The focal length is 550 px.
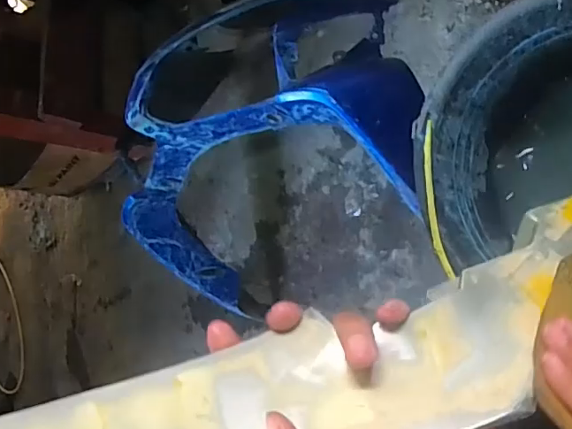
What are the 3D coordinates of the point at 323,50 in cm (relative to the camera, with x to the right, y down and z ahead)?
(4.7, -27.2, 88.8)

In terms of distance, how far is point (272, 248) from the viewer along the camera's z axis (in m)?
0.91

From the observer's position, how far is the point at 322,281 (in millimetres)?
840

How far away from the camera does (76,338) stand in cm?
126.5

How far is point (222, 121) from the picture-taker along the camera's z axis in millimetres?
578

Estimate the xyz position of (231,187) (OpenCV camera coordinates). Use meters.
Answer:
(-0.100, -0.049, 0.981)

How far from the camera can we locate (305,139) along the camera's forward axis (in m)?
0.87

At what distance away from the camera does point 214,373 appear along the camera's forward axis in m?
0.26

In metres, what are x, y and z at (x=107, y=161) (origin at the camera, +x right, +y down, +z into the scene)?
(-0.367, -0.116, 1.059)

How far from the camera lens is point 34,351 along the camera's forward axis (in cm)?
139.9

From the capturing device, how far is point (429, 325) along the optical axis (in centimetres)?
26.2

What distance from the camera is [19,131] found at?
79.2 cm
